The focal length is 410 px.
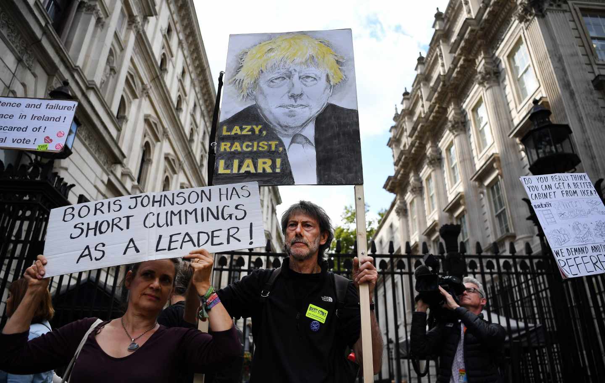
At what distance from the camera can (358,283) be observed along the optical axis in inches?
97.9

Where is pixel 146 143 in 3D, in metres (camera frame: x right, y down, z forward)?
(-7.79, -2.41, 20.33)

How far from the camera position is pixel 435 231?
2364 centimetres

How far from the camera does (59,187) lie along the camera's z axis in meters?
5.30

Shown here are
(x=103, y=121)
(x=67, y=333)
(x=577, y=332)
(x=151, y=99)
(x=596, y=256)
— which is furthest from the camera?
(x=151, y=99)

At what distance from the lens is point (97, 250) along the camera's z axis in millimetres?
2449

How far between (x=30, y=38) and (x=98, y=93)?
343cm

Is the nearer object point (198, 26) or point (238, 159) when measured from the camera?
point (238, 159)

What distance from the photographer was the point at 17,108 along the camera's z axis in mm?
5137

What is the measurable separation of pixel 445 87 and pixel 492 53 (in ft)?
12.0

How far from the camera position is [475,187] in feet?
63.2

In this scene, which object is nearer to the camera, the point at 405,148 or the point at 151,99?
the point at 151,99

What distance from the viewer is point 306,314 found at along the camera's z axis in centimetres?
247

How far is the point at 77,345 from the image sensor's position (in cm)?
229

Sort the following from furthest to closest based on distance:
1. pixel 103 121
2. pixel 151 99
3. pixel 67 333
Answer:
pixel 151 99, pixel 103 121, pixel 67 333

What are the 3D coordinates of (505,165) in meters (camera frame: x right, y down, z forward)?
(7.89, -1.01, 15.81)

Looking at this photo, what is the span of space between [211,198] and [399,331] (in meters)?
26.9

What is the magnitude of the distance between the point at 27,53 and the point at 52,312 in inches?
364

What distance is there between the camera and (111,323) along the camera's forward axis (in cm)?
238

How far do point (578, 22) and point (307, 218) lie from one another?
16215mm

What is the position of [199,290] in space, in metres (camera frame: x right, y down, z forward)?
(-0.55, 0.53, 2.18)

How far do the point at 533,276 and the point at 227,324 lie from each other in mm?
5703

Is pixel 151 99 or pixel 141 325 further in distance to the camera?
pixel 151 99
